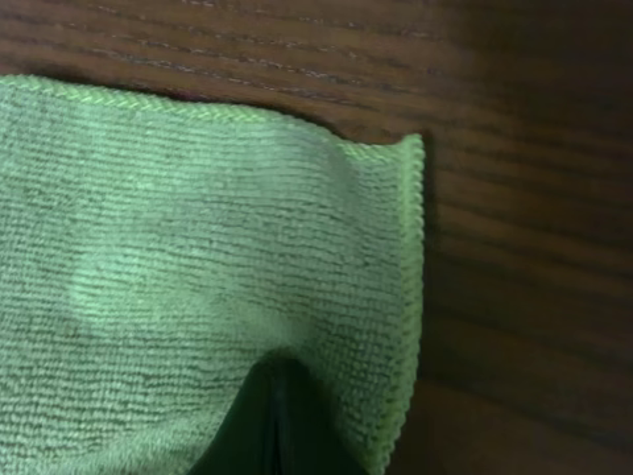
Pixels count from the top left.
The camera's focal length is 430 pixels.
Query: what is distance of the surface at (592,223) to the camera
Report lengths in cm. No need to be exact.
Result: 10 cm
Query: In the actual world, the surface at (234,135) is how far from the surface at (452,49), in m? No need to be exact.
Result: 0.06 m
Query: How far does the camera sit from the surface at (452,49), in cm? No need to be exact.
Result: 10 cm
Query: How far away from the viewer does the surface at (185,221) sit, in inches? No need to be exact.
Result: 4 in
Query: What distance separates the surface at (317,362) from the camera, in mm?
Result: 95 mm
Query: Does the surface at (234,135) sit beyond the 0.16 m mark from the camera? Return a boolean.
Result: false
